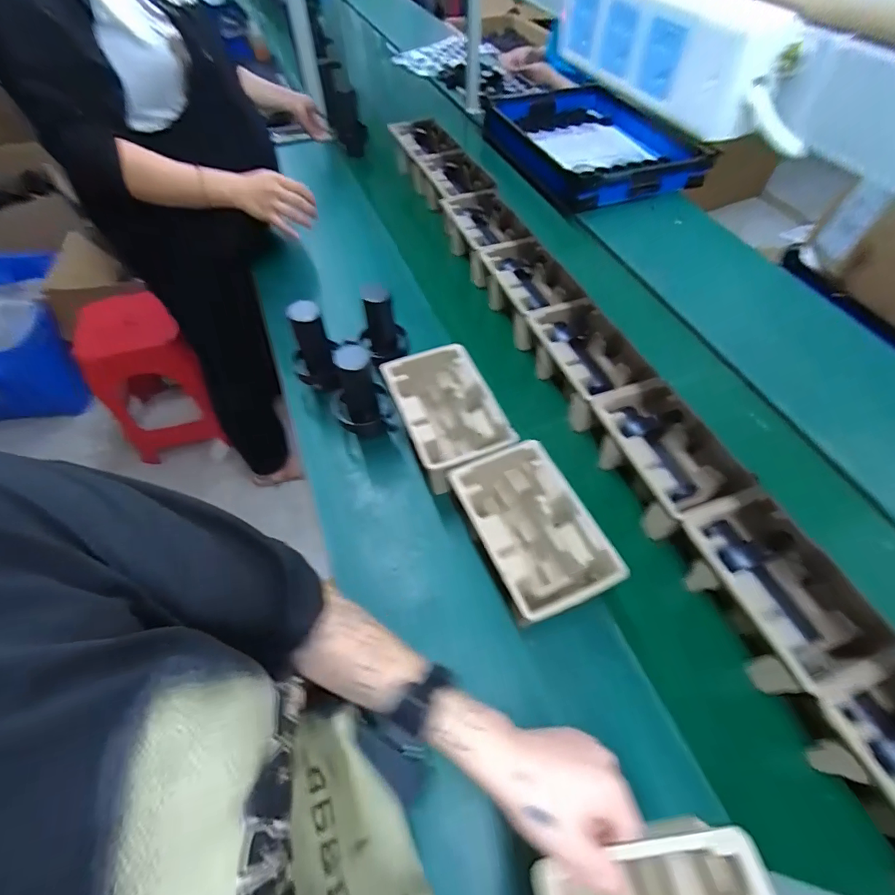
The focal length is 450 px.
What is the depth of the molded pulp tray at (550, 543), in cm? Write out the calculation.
Endpoints: (499, 451), (578, 605)
Physical span ≈ 24.3 cm
Apparent span = √((578 − 499)² + (605 − 451)²) = 173 px
Distance from the camera = focal length × physical span ÷ apparent span = 450 × 24.3 ÷ 173 = 63.2 cm
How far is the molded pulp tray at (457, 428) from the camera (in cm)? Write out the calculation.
Endpoints: (392, 360), (449, 491)
Physical span ≈ 23.7 cm
Apparent span = √((449 − 392)² + (491 − 360)²) = 143 px
Distance from the camera = focal length × physical span ÷ apparent span = 450 × 23.7 ÷ 143 = 74.6 cm
